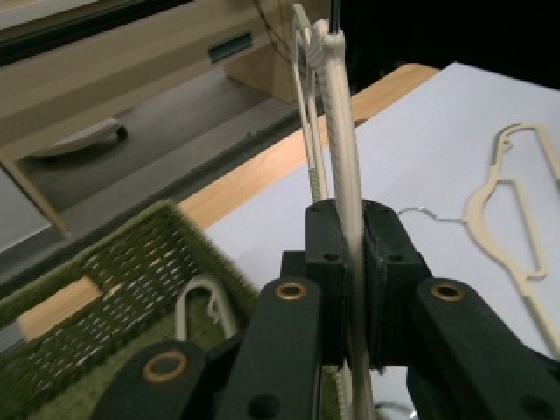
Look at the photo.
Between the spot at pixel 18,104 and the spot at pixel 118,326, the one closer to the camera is the spot at pixel 118,326.
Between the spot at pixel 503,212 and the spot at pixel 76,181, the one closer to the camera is the spot at pixel 503,212.
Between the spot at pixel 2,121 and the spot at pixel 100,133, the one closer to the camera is the spot at pixel 2,121.
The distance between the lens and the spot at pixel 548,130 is 52 cm.
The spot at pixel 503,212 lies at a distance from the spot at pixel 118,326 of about 44 cm.
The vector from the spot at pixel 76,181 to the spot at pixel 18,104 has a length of 53 cm.
